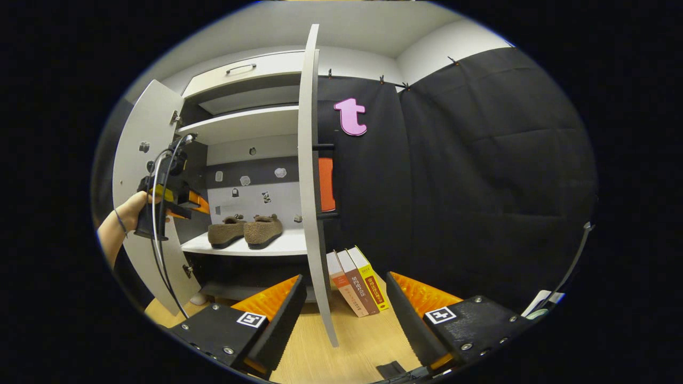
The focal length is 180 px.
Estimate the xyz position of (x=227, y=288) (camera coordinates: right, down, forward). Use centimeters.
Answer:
(-42.1, 38.3, 43.1)

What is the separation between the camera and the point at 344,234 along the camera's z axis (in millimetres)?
901

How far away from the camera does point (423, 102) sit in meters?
0.88

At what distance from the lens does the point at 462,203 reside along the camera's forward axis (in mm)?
723

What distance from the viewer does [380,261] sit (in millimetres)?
959

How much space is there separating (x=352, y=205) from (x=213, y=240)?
68.7cm

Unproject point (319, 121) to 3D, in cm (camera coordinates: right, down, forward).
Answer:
(-12.7, -46.7, 84.9)

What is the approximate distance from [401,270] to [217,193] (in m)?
1.19

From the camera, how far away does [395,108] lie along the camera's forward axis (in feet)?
3.17

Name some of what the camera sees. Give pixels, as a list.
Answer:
- wooden floor (352, 341)
- drawer (245, 75)

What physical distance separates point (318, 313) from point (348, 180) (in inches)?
28.64

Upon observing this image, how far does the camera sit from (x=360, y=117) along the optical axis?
2.986 feet

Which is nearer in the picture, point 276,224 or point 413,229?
point 276,224

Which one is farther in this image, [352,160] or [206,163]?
[352,160]

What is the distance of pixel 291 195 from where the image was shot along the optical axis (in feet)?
2.33

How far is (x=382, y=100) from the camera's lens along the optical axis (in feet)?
3.09

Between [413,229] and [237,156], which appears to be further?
[413,229]

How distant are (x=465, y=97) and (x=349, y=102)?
0.68 metres
